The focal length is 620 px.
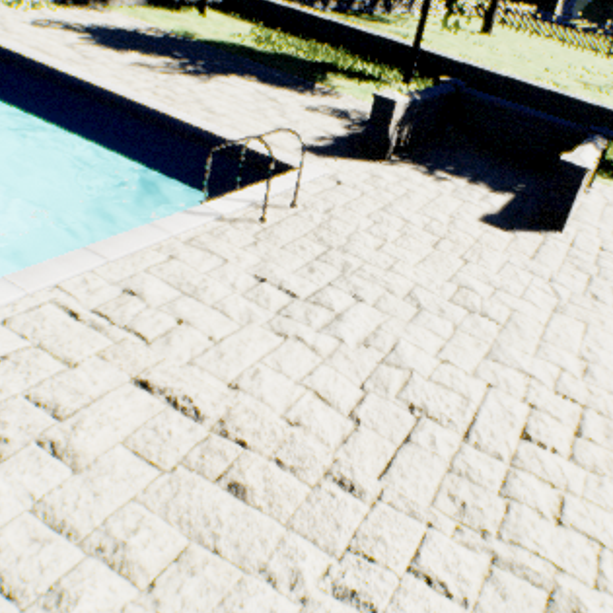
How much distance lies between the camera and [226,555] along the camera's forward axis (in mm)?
3669

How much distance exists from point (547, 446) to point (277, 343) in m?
2.37

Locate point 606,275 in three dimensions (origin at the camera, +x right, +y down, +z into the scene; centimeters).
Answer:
(405, -43, 801)

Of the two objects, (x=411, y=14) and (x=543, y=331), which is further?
(x=411, y=14)

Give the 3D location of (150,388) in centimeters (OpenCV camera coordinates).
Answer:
(-110, 57, 470)

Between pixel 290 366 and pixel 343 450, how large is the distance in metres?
0.95

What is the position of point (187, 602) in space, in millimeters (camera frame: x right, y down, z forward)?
(-589, 1506, 3414)

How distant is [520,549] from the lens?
4.02 metres

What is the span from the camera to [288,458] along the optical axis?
171 inches

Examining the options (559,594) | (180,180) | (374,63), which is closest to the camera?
(559,594)

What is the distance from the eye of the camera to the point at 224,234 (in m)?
6.94

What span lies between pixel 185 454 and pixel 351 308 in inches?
96.0

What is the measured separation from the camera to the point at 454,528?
4075 millimetres

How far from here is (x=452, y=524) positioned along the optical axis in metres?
4.10

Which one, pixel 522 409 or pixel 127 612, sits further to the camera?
pixel 522 409

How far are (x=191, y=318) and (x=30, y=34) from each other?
32.9 feet

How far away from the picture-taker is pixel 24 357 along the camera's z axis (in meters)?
4.75

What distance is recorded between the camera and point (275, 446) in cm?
442

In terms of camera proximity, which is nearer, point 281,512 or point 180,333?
point 281,512

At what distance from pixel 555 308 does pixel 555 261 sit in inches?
54.6

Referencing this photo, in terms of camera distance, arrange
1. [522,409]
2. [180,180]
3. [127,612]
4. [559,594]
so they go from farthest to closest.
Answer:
[180,180] → [522,409] → [559,594] → [127,612]

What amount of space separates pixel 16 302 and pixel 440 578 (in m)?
3.83

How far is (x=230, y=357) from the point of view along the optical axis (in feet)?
16.9
